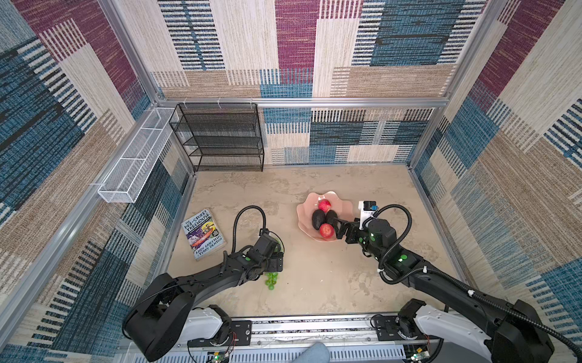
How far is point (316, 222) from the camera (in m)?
0.959
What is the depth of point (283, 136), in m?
1.134
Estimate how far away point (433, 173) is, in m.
1.093
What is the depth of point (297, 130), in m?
1.112
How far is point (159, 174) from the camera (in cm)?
98.3
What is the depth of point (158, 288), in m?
0.444
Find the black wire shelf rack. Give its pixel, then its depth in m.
(216, 137), 1.129 m
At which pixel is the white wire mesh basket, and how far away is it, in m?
(124, 182), 0.718 m
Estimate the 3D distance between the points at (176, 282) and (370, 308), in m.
0.642
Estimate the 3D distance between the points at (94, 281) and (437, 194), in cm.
132.7
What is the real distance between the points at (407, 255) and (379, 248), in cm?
7.0
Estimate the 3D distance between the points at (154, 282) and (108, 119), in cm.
56.9
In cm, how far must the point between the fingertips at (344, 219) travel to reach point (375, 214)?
14.6
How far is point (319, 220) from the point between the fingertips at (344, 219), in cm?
15.5
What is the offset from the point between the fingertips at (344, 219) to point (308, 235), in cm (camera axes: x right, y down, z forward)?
-12.2, 7.9, 9.9
